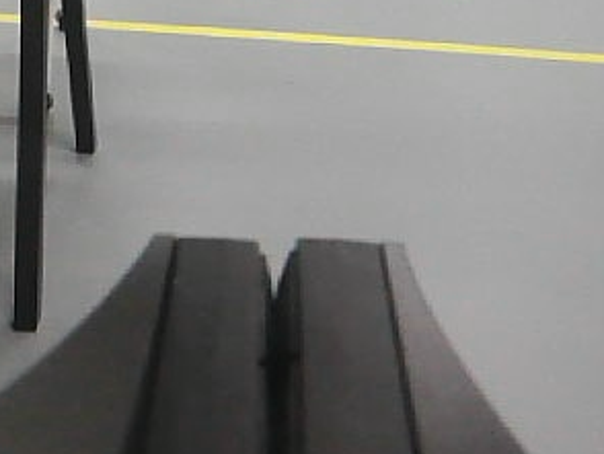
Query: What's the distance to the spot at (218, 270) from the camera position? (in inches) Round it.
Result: 4 in
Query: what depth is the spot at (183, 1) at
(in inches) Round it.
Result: 114 in
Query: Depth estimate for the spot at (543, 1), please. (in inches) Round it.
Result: 124 in
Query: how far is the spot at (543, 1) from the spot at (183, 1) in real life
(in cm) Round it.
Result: 112 cm
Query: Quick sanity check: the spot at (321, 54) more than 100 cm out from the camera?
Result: yes
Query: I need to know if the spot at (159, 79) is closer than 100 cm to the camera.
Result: no
